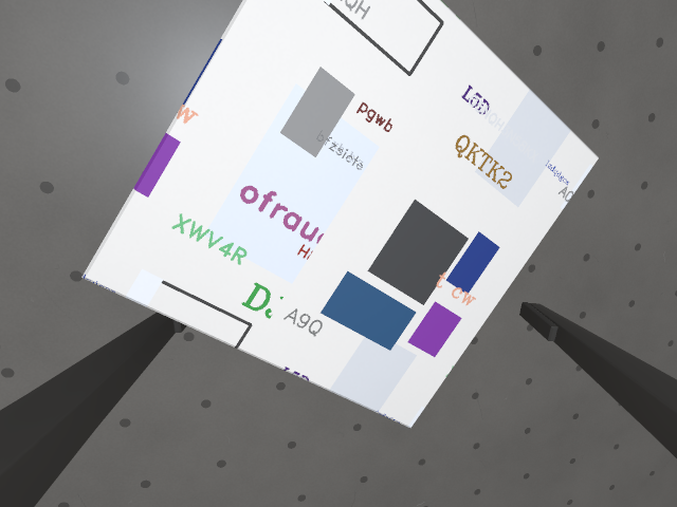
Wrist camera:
Please compare the box at (345, 195) and the surface at (315, 506) and say which is nearer to the camera.
Answer: The box at (345, 195).
How much larger is the depth of the surface at (163, 49) than that of the surface at (335, 49)?
Answer: 3.2 cm.
Distance, the box at (345, 195) to the surface at (335, 49)?
Answer: 3.0 cm.
distance the surface at (422, 60) and the surface at (163, 49)
Answer: 8.0 cm.
Identify the one closer to the camera: the surface at (620, 486) or the surface at (645, 262).
Answer: The surface at (645, 262).
